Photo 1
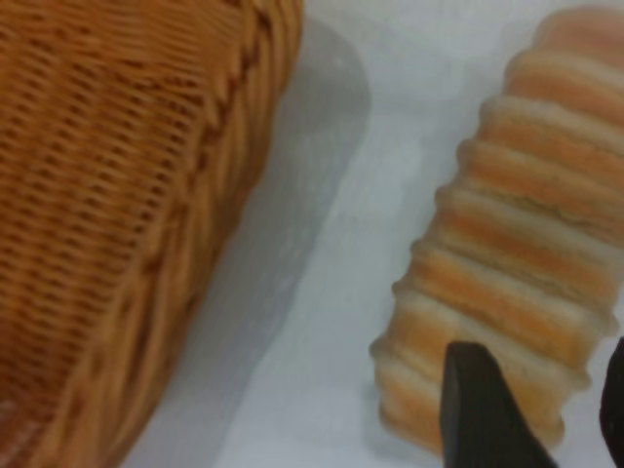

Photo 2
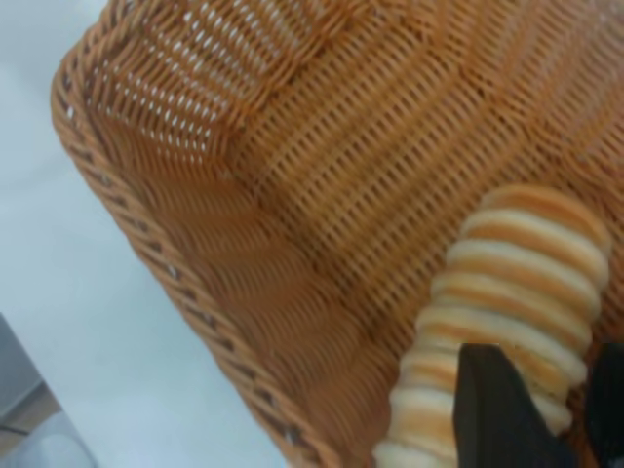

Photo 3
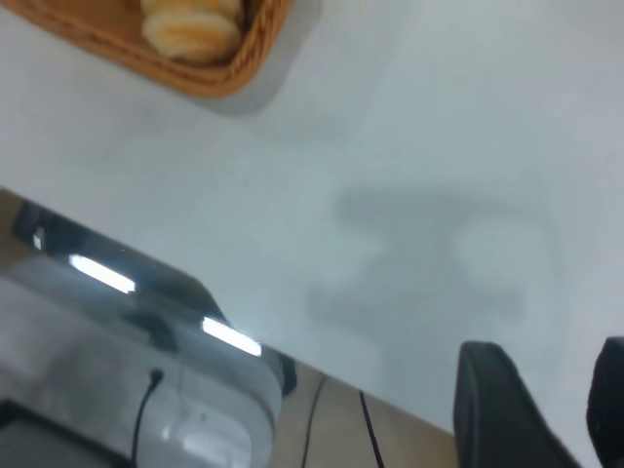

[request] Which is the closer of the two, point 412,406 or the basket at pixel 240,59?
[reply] the basket at pixel 240,59
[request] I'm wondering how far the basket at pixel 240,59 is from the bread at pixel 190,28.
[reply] 39 mm
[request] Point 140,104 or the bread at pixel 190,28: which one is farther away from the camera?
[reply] point 140,104
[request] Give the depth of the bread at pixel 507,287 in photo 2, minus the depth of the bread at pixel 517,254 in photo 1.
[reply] 53 mm
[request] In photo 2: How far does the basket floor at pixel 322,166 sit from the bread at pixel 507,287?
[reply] 125 mm
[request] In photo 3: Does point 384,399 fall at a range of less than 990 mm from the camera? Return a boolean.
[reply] true
